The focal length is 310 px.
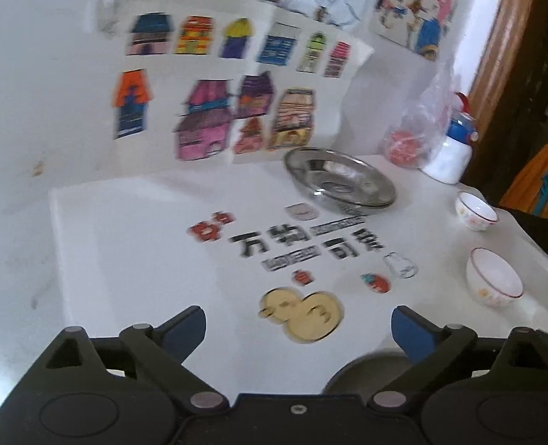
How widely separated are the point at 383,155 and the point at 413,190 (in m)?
0.127

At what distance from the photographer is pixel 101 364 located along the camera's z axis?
6.7cm

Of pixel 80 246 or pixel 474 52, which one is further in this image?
pixel 474 52

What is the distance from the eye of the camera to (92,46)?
0.242 meters

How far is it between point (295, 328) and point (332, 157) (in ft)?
1.023

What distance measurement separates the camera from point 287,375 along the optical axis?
20.3 cm

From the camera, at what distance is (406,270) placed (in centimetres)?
32.9

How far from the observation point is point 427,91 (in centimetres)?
51.8

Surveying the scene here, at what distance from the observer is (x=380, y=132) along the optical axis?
0.594 metres

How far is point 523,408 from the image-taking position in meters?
0.041

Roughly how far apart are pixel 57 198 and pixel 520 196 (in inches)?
47.80

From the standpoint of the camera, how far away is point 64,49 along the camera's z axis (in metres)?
0.225

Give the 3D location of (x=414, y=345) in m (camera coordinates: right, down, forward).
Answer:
(0.054, 0.048, 0.105)

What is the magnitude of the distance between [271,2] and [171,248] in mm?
309

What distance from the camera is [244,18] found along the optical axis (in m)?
0.314

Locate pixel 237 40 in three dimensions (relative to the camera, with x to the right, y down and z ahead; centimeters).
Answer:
(-4.7, -21.8, 32.9)

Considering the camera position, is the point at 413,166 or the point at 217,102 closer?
the point at 217,102

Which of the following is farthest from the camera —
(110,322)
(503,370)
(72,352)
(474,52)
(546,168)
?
(546,168)

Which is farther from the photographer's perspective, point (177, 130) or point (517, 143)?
point (517, 143)

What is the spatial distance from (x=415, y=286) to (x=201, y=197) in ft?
0.852

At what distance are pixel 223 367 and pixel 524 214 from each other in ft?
3.946

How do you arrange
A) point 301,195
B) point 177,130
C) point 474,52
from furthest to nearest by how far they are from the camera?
point 474,52 → point 301,195 → point 177,130

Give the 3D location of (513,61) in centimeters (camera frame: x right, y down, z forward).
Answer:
(51.9, -36.8, 47.3)
